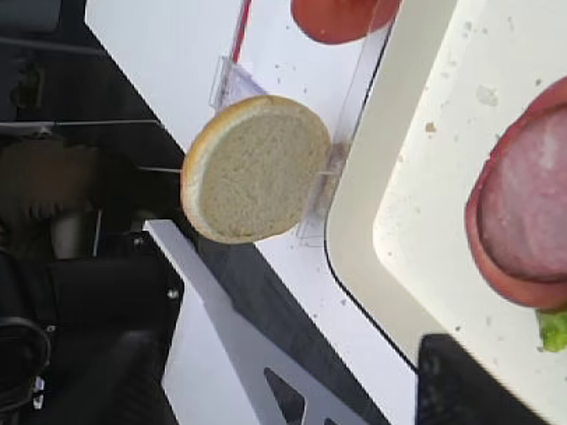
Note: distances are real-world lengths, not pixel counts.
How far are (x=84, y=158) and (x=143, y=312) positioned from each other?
1407 millimetres

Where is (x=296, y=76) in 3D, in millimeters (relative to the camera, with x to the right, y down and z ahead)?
(8, -84, 416)

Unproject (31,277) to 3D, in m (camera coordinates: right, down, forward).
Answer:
(-0.173, 0.044, 0.474)

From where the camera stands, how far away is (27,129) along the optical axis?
212.7 centimetres

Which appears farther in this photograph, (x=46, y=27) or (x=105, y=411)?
(x=46, y=27)

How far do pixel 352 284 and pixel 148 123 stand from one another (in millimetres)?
2333

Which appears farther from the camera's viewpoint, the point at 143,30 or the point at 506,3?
the point at 143,30

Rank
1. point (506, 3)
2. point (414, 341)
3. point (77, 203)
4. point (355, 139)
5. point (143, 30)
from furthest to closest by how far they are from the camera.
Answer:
point (77, 203), point (143, 30), point (355, 139), point (414, 341), point (506, 3)

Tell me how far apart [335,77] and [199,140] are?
0.324ft

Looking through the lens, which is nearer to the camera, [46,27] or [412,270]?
[412,270]

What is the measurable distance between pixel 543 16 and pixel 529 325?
122mm

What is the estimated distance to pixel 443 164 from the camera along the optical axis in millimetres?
310

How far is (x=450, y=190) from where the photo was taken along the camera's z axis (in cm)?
30.7

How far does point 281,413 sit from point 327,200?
8.83 inches

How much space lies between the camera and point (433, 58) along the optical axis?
12.32 inches

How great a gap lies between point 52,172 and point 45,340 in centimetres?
145.1

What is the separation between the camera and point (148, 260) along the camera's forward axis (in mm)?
516

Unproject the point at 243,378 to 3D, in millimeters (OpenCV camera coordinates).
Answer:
(-28, 118, 489)

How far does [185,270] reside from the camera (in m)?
0.500

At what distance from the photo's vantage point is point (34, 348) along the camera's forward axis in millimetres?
447

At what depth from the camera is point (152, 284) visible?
0.503 m

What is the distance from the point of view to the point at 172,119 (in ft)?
1.885

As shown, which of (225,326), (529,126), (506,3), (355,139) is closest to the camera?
(529,126)
